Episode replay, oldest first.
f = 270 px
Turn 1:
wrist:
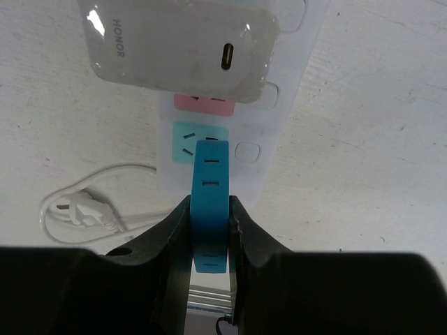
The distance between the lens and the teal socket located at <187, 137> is 6.7 inches.
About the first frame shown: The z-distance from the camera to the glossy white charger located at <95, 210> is 9.8 inches.
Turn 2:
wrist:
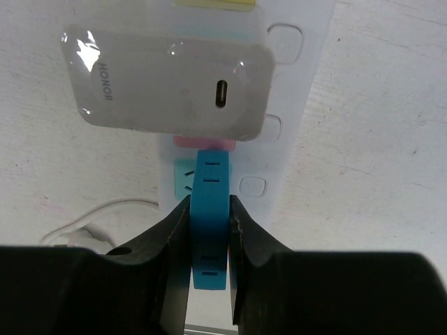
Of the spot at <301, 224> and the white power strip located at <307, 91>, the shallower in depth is the white power strip located at <307, 91>.
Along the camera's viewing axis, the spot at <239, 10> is 4.2 inches out.
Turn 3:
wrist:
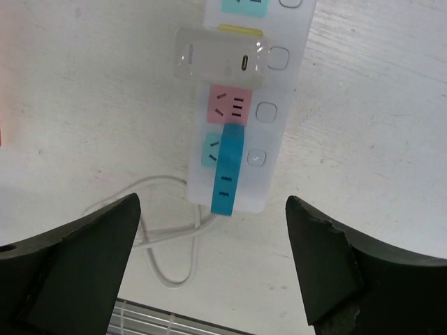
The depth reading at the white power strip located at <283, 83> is 8.4 inches.
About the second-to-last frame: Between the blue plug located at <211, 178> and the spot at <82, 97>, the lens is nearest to the spot at <82, 97>.
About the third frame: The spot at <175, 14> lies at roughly 8.9 inches from the camera.
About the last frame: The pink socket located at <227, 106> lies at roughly 8.9 inches from the camera.
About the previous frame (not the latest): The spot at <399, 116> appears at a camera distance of 6.6 inches.
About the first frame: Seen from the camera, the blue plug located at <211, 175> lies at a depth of 4.9 inches.
